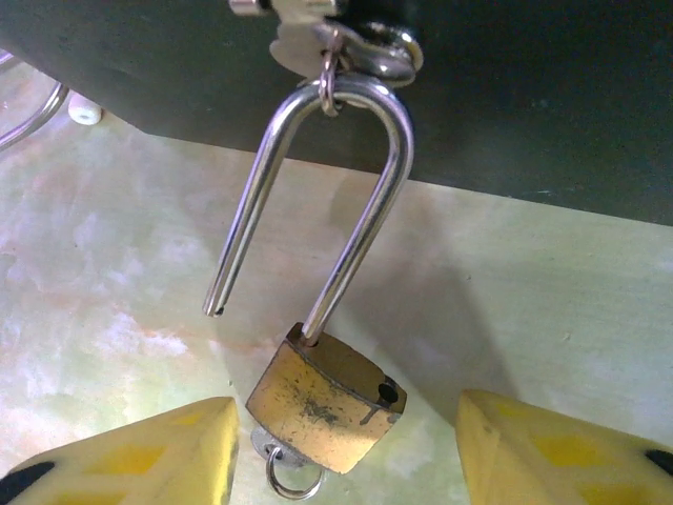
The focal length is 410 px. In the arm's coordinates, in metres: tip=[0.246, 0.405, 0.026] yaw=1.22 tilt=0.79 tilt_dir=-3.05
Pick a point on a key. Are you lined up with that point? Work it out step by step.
Key: at (271, 451)
Where the gripper would land, going straight down: (347, 413)
Offset right in the image ≈ -0.027 m
Offset up in the image ≈ -0.012 m
Image right, in the arm's axes = (cos(yaw), sin(yaw)) = (cos(1.22), sin(1.22)) = (0.344, 0.939)
Image up, in the arm's axes = (-sin(yaw), cos(yaw)) = (-0.939, 0.344)
Move = offset right × image right + offset up × image up = -0.027 × (0.344, 0.939) + (-0.012) × (-0.939, 0.344) = (0.002, -0.029) m
Goal = tip + move = (0.246, 0.405) + (0.002, -0.029) = (0.248, 0.376) m
Length of the move = √(0.002² + (-0.029)²) = 0.029 m
Lined up (within 0.02 m)? 0.029 ≥ 0.02, so no
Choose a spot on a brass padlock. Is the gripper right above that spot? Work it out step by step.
Brass padlock: at (325, 405)
Where the gripper would land, going straight down: (347, 413)
Offset right in the image ≈ 0.000 m
Offset up in the image ≈ 0.002 m
Image right, in the arm's axes = (cos(yaw), sin(yaw)) = (cos(1.22), sin(1.22)) = (0.344, 0.939)
Image up, in the arm's axes = (-sin(yaw), cos(yaw)) = (-0.939, 0.344)
Move = offset right × image right + offset up × image up = 0.000 × (0.344, 0.939) + 0.002 × (-0.939, 0.344) = (-0.002, 0.001) m
Goal = tip + move = (0.246, 0.405) + (-0.002, 0.001) = (0.244, 0.406) m
Length of the move = √((-0.002)² + 0.001²) = 0.002 m
Lined up (within 0.02 m)? 0.002 < 0.02, so yes
